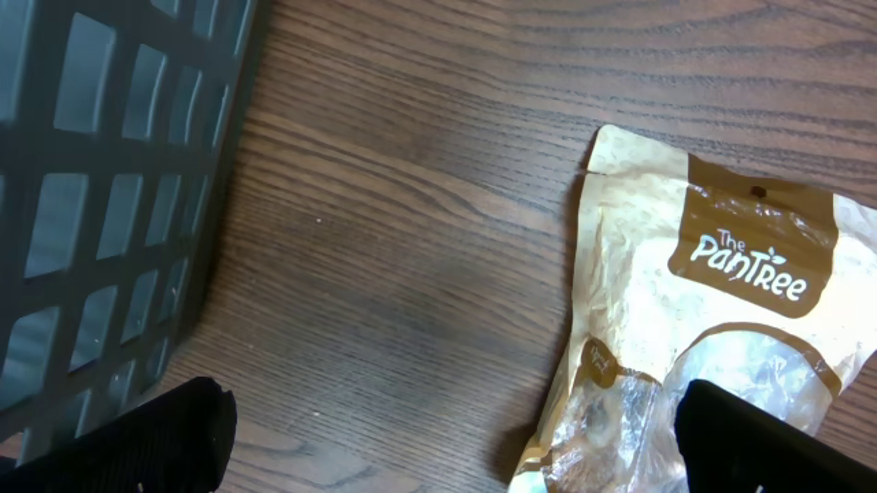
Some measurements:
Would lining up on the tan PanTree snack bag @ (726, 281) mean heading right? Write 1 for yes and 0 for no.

1

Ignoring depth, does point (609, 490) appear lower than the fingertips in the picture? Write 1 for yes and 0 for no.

1

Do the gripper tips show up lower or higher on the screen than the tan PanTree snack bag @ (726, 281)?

lower

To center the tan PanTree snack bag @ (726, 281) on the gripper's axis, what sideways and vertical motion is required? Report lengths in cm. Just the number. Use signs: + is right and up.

(12.7, -2.7)

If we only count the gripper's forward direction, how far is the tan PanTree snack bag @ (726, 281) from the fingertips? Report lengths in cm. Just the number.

9.8

